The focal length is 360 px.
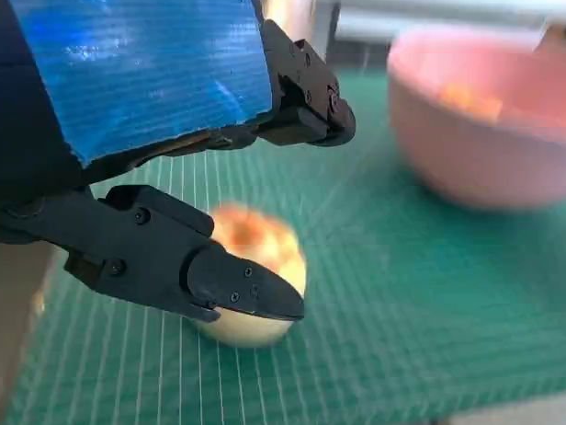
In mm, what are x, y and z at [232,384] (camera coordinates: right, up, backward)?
(-25, -86, -177)

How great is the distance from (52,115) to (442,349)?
0.715 feet

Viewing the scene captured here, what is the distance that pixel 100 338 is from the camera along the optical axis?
0.189m

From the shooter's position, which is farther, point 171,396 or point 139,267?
point 171,396

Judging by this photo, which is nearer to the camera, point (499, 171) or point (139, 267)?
point (139, 267)

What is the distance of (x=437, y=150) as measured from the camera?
0.814 feet

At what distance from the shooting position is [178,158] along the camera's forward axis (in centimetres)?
32.4

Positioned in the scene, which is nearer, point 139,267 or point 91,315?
point 139,267

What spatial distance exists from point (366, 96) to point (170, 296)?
0.440m

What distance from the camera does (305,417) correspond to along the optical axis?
16.9cm

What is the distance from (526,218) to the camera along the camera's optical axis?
0.305 meters

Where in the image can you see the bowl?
(484, 124)

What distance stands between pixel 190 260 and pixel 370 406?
5.35 inches

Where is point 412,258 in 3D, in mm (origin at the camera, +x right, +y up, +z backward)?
(92, -33, -257)

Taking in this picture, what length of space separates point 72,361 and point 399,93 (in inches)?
10.47

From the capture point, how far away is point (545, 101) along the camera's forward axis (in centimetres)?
32.3

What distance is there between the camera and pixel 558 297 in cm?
24.1

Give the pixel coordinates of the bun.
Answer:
(276, 245)

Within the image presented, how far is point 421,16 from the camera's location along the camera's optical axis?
940 millimetres
